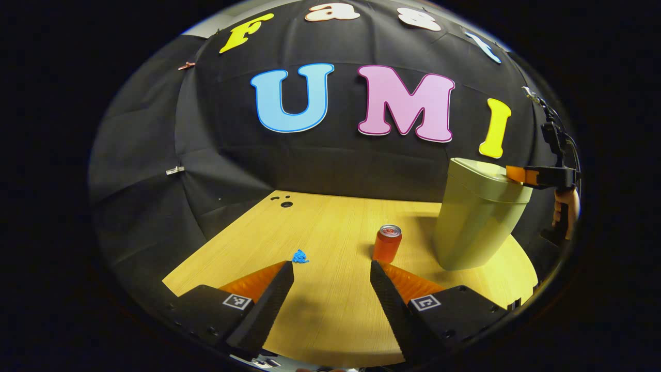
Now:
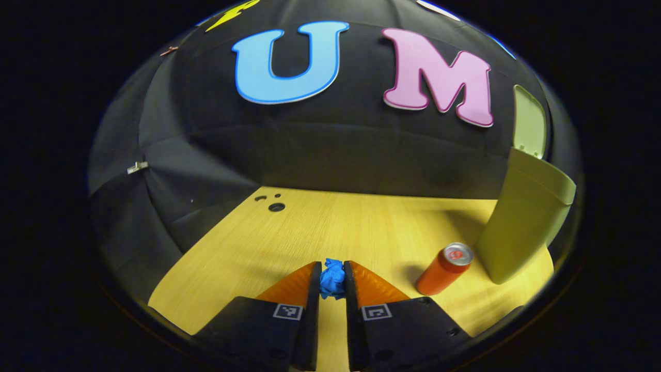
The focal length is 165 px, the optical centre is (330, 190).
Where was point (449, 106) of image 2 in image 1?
[409, 129]
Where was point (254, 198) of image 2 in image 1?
[270, 198]
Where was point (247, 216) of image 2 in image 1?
[261, 212]
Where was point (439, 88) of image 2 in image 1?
[400, 115]
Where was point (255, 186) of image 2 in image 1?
[271, 190]
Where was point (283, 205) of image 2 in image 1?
[291, 204]
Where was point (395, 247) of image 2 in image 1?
[364, 232]
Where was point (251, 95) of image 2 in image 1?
[269, 125]
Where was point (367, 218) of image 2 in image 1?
[349, 213]
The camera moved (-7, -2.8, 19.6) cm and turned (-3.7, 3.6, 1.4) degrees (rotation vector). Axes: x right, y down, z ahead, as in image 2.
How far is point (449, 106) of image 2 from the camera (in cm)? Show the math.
In image 1: (409, 129)
Lens distortion: too large to triangulate
Depth by eye ≈ 29.5 cm
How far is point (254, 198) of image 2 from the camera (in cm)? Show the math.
In image 1: (270, 198)
Lens distortion: too large to triangulate
Depth by eye ≈ 55.8 cm
